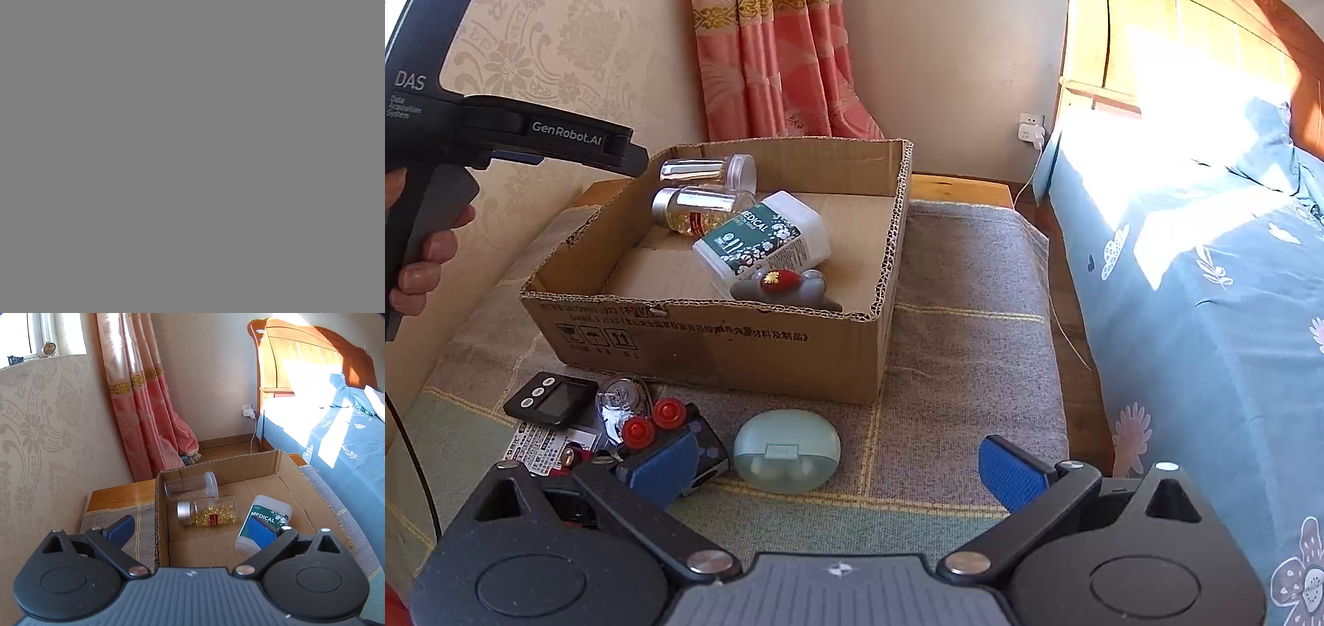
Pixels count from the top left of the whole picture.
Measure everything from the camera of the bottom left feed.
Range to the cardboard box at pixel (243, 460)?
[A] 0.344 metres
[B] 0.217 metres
A

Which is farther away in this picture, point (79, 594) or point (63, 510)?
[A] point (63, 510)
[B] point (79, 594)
A

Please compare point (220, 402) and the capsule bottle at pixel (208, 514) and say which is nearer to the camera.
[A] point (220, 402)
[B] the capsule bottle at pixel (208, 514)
B

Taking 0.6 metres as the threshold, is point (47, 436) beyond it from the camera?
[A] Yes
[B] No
B

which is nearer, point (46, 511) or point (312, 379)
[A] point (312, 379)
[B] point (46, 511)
B

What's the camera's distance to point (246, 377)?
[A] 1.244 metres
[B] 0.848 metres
A

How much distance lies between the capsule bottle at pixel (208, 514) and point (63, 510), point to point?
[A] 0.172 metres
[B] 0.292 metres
B

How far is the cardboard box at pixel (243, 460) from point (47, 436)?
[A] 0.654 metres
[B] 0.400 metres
B

